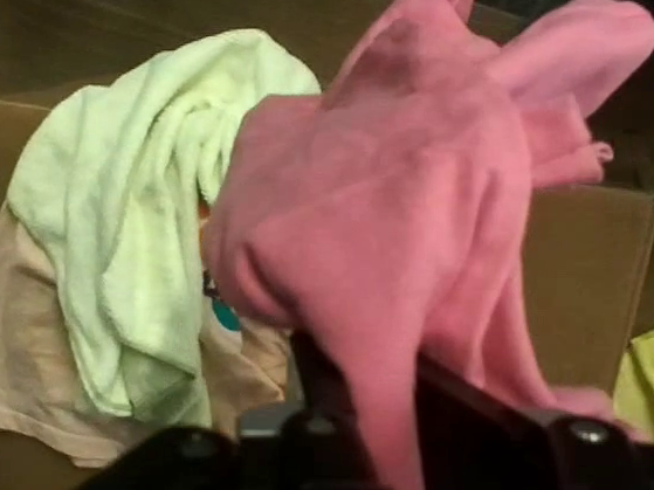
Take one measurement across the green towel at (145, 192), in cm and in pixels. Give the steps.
Real size ≈ 24.6 cm
Edge pixels: (82, 385), (196, 42)
Size in the image = sqrt((196 - 82)^2 + (385 - 42)^2) = 361 px
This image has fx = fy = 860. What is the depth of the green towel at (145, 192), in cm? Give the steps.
Depth = focal length * real size / size in the image = 860 * 24.6 / 361 = 58.6 cm
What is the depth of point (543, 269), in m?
0.528
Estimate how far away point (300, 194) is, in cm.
16.5
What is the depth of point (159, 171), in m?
0.548
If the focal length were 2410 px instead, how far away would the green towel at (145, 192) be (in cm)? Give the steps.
Depth = focal length * real size / size in the image = 2410 * 24.6 / 361 = 164.2 cm
